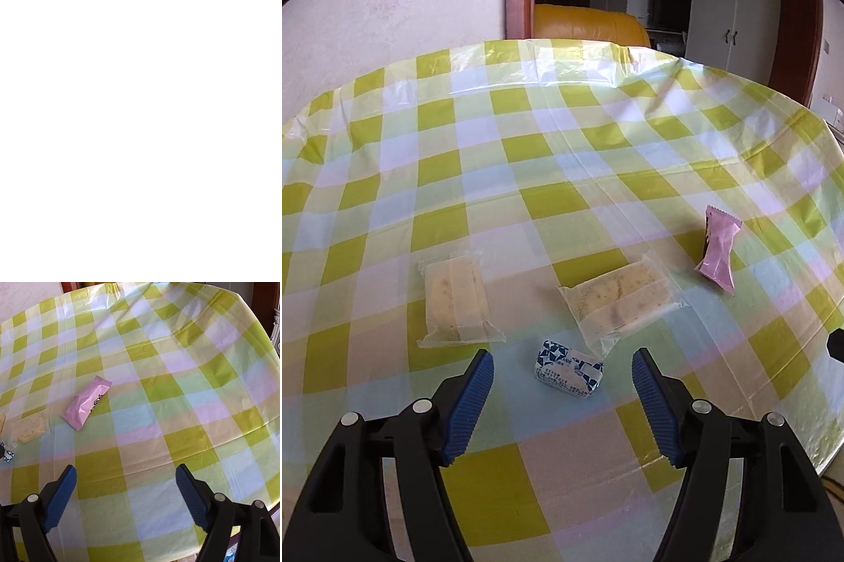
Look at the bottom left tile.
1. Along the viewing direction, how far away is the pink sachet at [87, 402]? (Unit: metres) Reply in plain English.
The pink sachet at [87, 402] is at a depth of 0.205 m.
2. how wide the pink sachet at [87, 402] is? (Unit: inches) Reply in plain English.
Width-wise, the pink sachet at [87, 402] comes in at 1.2 in.
